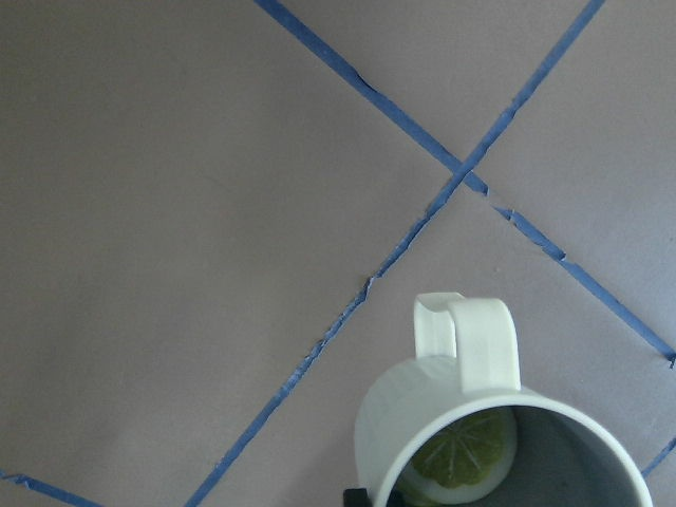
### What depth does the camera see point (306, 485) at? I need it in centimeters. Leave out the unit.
44

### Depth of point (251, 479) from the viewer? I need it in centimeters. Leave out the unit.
42

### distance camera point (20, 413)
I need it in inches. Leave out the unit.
14

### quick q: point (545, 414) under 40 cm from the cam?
yes

